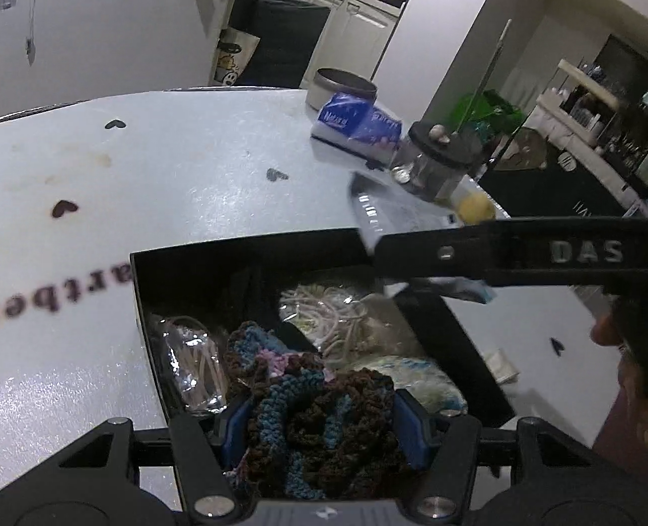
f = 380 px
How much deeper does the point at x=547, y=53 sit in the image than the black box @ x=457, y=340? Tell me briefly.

Close to 126.6 cm.

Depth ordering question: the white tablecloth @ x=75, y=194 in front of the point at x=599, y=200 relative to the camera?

Yep

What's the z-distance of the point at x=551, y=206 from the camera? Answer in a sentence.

The point at x=551, y=206 sits about 136.2 cm away.

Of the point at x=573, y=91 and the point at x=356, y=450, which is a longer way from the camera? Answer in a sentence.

The point at x=573, y=91 is more distant.

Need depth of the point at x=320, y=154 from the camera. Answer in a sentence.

It's roughly 48.6 cm from the lens.

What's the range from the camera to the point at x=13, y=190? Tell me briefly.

Depth: 28.1 cm.

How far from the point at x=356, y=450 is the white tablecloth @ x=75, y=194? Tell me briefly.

roughly 34.4 cm

